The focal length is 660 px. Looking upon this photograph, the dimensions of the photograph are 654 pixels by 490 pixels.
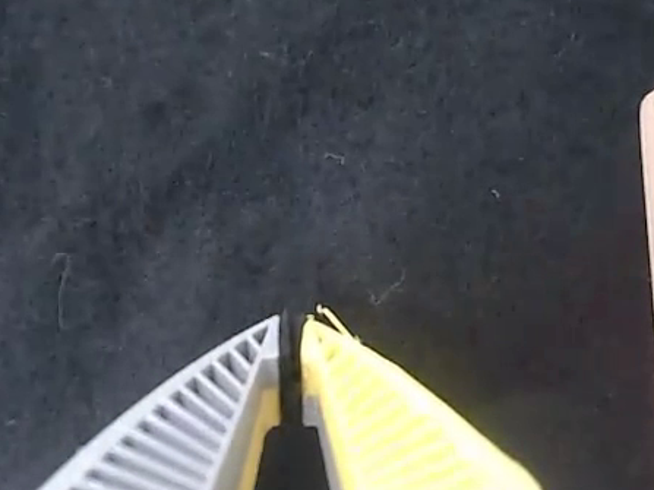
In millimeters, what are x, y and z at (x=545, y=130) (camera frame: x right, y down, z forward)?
(46, -24, 140)

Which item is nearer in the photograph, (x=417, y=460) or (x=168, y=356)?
(x=417, y=460)

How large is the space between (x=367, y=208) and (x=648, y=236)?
5.7 centimetres

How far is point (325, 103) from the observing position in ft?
0.460

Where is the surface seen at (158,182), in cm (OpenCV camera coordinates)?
(-3.5, -1.3, 13.8)

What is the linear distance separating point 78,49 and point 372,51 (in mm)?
63

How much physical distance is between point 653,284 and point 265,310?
7.9 centimetres

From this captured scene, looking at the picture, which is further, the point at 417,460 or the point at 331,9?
the point at 331,9

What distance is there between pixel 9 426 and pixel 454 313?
92 mm

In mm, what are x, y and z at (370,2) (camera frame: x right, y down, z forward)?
(9, -52, 142)

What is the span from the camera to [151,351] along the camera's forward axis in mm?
135

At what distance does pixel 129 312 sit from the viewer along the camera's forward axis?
0.135 m

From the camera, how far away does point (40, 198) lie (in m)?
0.138

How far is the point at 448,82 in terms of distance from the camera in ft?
0.462

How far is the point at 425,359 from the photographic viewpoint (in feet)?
0.443

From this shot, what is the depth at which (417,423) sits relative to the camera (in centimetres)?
9.6

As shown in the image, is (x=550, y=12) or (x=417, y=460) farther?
(x=550, y=12)

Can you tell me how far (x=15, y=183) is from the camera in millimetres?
138

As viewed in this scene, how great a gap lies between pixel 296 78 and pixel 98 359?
71 mm

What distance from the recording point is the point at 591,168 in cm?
13.9

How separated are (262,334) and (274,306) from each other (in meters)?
0.016
